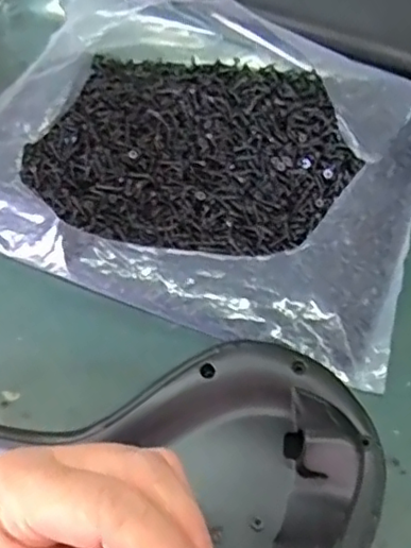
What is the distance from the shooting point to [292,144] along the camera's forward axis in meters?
0.434

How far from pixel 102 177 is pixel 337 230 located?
150 mm

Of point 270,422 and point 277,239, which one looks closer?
point 270,422

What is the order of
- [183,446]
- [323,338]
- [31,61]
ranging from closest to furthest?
[183,446], [323,338], [31,61]

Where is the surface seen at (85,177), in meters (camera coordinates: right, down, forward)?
(-0.076, -0.061, 0.426)

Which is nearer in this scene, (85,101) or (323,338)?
(323,338)

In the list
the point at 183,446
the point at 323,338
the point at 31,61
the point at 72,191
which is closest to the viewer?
the point at 183,446

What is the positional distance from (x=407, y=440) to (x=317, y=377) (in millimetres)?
86

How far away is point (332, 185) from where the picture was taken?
42.0 centimetres

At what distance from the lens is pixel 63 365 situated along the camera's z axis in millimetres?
390

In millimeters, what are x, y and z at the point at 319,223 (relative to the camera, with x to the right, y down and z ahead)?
(69, -30, 408)

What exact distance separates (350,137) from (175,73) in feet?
0.442

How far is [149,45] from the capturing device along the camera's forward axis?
0.482m

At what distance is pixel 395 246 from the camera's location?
1.337 ft

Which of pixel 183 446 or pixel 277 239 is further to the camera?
pixel 277 239

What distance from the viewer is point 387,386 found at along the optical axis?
1.235 feet

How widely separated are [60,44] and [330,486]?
0.358 m

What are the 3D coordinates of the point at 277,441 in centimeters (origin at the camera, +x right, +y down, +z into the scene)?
(3.4, 7.8, 30.8)

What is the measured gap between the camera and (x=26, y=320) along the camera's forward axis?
400 mm

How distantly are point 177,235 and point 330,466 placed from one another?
0.178 meters

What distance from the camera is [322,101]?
17.74 inches

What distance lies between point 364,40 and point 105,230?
23.7cm

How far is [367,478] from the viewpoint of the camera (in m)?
0.302
